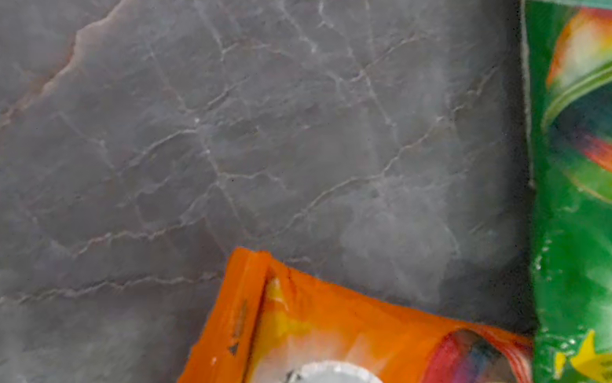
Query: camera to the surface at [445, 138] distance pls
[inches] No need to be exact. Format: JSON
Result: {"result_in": 6}
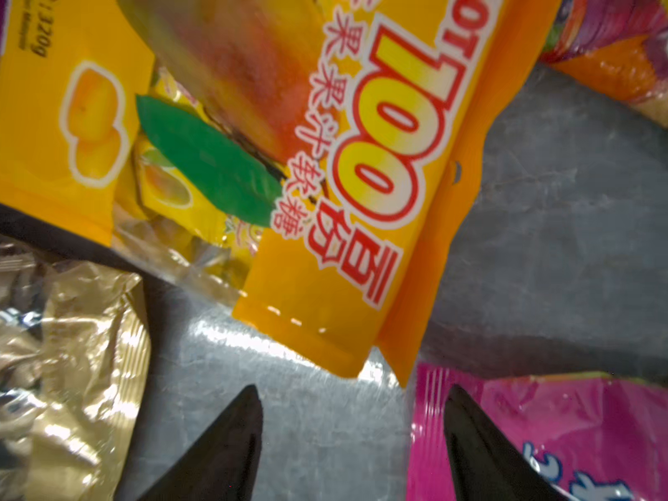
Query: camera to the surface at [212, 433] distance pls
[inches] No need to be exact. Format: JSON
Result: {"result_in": 3}
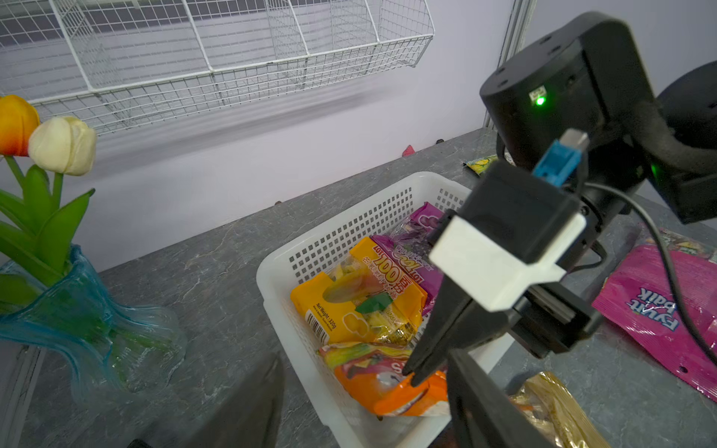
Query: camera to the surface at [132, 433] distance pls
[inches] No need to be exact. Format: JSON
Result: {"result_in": 12}
